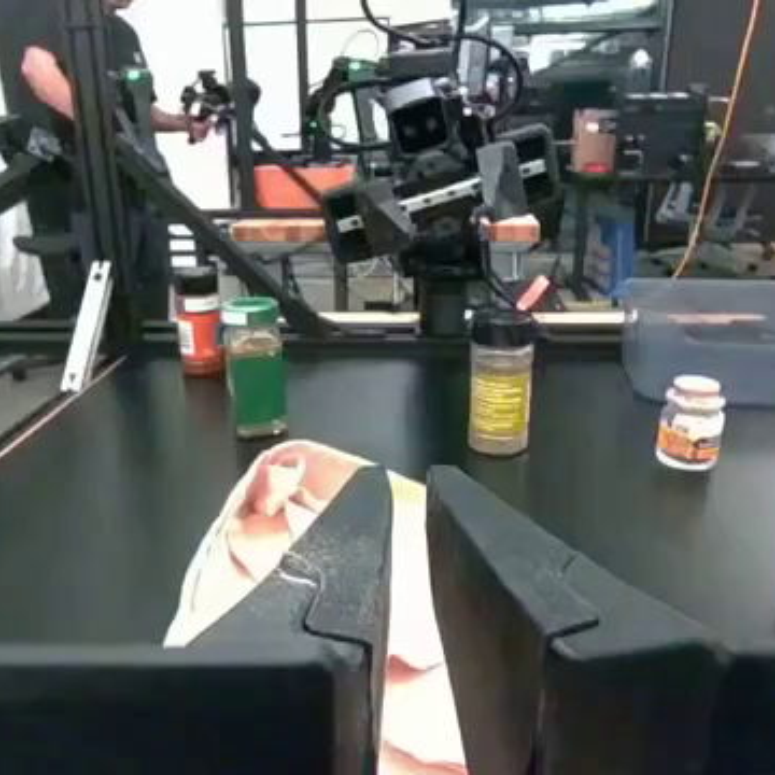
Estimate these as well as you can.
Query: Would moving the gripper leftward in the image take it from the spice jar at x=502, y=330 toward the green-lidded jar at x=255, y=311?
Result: yes
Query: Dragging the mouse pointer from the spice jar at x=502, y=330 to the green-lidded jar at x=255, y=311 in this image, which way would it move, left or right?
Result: left
